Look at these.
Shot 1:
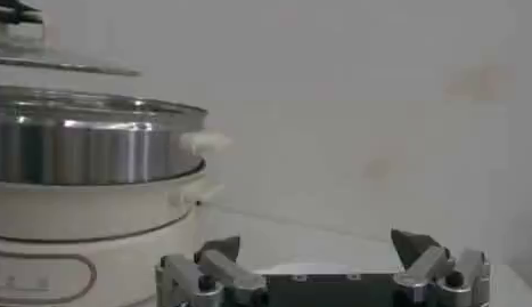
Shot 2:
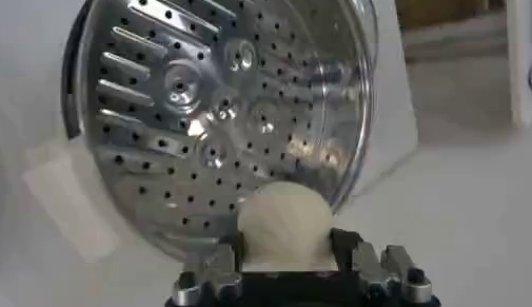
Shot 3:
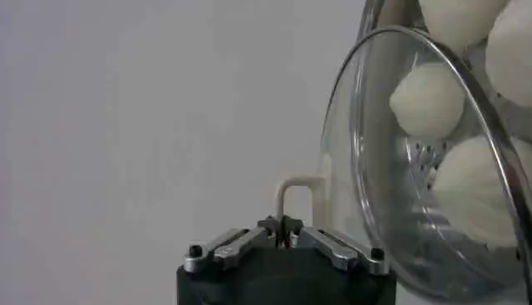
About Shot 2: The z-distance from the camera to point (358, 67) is 38 cm.
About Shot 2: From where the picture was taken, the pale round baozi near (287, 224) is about 19 cm away.
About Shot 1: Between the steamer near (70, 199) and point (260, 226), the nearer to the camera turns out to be the steamer near (70, 199).
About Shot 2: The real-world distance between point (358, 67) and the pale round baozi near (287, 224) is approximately 24 cm.
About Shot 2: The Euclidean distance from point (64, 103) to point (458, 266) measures 49 cm.
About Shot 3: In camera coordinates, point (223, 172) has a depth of 50 cm.
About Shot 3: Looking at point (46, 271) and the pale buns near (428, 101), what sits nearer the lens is the pale buns near (428, 101).
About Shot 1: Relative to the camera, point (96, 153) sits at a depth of 38 cm.
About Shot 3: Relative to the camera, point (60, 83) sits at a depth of 51 cm.
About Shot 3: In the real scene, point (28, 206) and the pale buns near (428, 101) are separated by 63 cm, point to point.
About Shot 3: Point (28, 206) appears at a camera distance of 49 cm.
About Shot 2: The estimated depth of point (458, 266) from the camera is 45 cm.
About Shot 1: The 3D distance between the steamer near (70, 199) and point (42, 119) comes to 8 cm.
